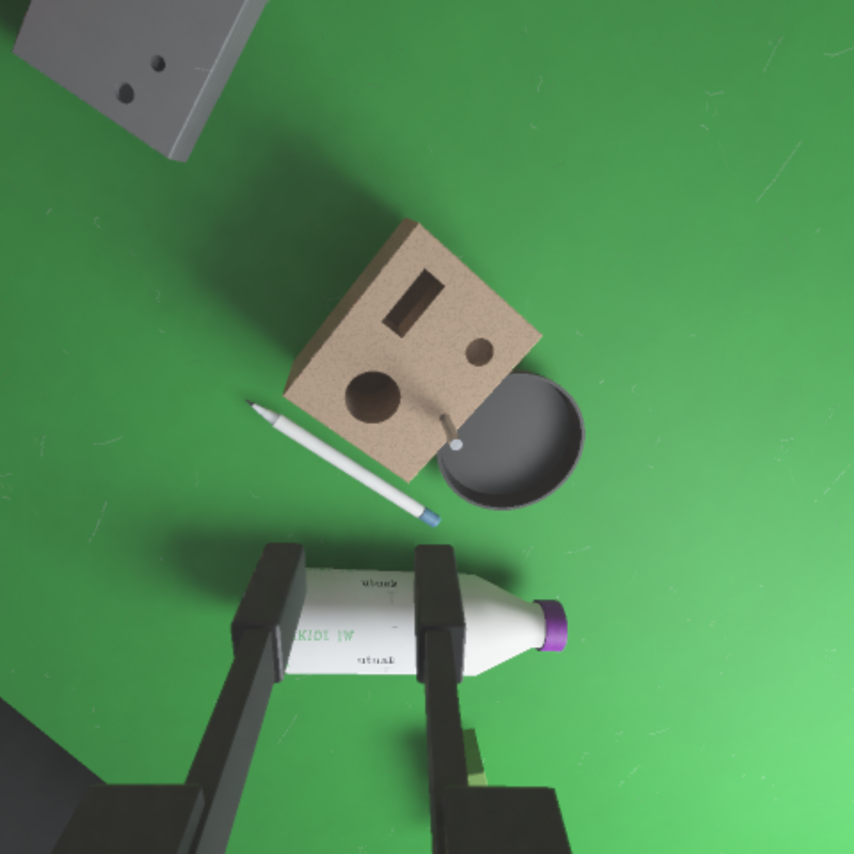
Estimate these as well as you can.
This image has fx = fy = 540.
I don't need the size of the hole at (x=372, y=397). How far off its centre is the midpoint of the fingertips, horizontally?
about 0.4 inches

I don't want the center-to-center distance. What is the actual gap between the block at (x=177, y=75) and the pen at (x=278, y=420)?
about 4.4 inches

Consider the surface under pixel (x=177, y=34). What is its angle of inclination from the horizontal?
about 0 deg

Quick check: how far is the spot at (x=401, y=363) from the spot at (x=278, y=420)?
about 3.4 inches

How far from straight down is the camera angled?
about 25 deg

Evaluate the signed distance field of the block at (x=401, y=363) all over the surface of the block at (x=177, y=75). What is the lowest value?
about 3.5 inches

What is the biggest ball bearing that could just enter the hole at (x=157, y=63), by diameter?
about 0.2 inches

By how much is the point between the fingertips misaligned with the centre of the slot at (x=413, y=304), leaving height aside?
about 2.0 inches

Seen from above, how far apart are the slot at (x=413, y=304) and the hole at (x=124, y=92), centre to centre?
about 5.3 inches

